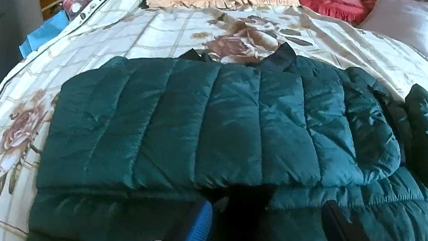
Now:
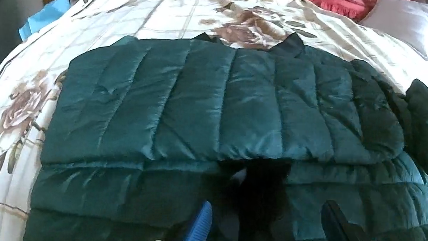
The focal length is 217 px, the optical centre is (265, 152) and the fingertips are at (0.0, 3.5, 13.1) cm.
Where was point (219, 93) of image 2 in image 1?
[197, 117]
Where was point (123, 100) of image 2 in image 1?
[107, 127]
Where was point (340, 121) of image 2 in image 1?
[330, 139]
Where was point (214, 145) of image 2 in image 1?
[190, 174]
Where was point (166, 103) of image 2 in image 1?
[145, 130]
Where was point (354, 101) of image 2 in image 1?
[346, 115]
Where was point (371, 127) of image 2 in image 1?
[364, 143]
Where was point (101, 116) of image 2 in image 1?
[87, 144]
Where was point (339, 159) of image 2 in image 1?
[327, 181]
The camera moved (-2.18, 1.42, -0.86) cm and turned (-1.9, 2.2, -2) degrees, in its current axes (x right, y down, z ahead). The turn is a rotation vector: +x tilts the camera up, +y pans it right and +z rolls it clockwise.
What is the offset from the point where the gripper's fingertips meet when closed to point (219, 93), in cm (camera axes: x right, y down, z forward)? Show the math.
Match in image 1: (197, 117)
Lens distortion: small
Corrected for the turn = (197, 117) rotated by (1.9, -2.2, 2) degrees = (189, 107)
Disparity in x = 189 - 219 = -30 px
Pixels from centre = 189 - 265 = -76 px
Depth = (focal length · move right - pixels from centre · move ahead) / disparity = (217 · (-2.18) - (-76) · (-0.86)) / (-30) = (-473.06 - 65.36) / (-30) = -538.42 / (-30) = 17.9 cm
Right of the camera ≈ -3.9 cm
Down from the camera ≈ -5.1 cm
Offset = (right, down, depth) - fingertips = (-3.9, -5.1, 17.9) - (0.0, 3.5, 13.1) = (-3.9, -8.6, 4.8) cm
Between the fingers? no
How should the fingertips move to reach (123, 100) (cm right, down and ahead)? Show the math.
Match in image 1: (107, 127)
Lens distortion: too large to triangulate
Estimated depth ≈ 16.3 cm
Right of the camera ≈ -12.9 cm
Down from the camera ≈ -4.8 cm
Offset = (right, down, depth) - fingertips = (-12.9, -4.8, 16.3) - (0.0, 3.5, 13.1) = (-12.9, -8.3, 3.2) cm
Between the fingers? no
